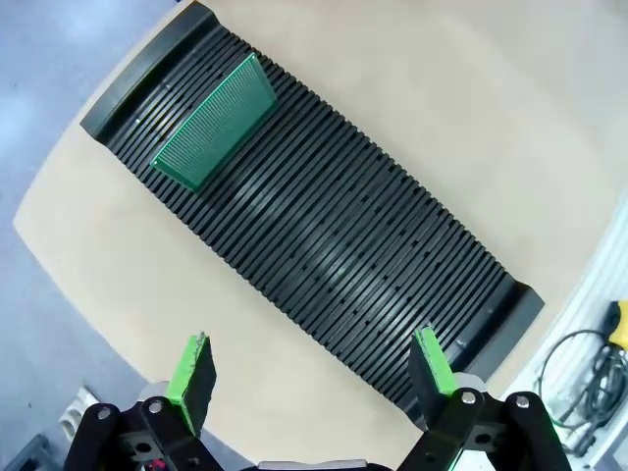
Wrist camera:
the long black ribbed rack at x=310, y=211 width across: 176 mm.
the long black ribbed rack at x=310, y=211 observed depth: 328 mm.
